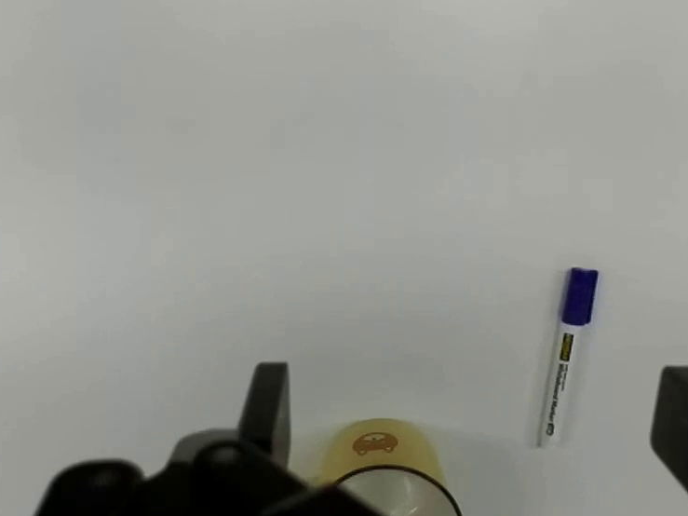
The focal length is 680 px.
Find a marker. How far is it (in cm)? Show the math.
Position in the image: (582, 278)
Edge pixels: (550, 443), (585, 269)
Apparent size = sqrt((585 - 550)**2 + (443 - 269)**2) = 177 px
Actual size ~ 12.6 cm
Depth = focal length * actual size / apparent size = 680 * 12.6 / 177 = 48.4 cm
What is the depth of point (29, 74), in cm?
43.4
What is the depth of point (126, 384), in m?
0.487
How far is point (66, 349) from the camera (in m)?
0.481
